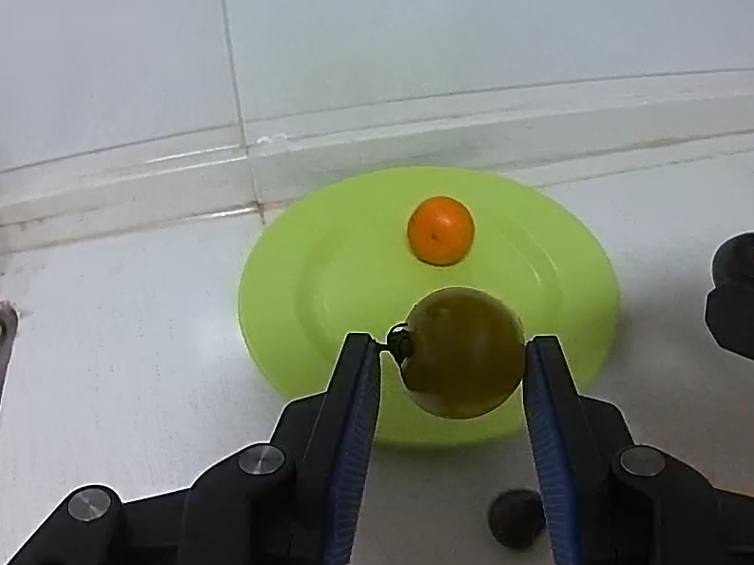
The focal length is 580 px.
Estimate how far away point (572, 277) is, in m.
0.343
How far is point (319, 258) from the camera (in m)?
0.354
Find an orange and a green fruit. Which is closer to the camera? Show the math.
Orange: at (438, 229), depth: about 33.9 cm
Green fruit: at (459, 349), depth: about 11.1 cm
Depths: 11.1 < 33.9
Closer: green fruit
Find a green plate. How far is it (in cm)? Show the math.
Position in the image: (333, 268)
Endpoints: (240, 285), (613, 274)
Size in the image = sqrt((613 - 240)^2 + (285 - 274)^2) = 373 px
True size: about 22.0 cm
Distance = focal length * true size / size in the image = 580 * 22.0 / 373 = 34.2 cm
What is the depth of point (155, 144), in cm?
36.5
